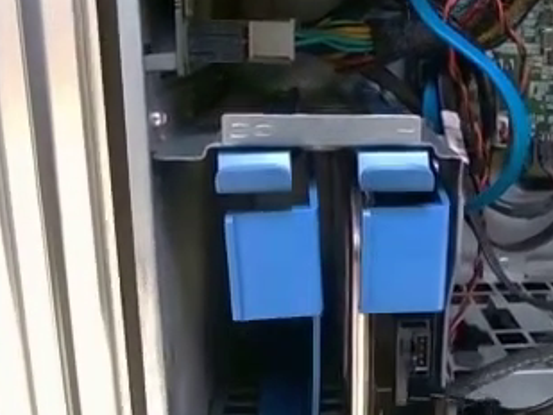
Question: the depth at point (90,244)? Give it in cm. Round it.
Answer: Roughly 32 cm.

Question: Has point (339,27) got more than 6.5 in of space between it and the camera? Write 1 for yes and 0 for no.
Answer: 1

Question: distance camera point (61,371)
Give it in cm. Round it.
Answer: Roughly 34 cm.

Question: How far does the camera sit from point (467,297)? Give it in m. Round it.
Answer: Roughly 0.29 m.

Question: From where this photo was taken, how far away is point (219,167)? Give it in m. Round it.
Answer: Roughly 0.16 m.

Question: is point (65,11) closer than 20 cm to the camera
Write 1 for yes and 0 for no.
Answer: 0

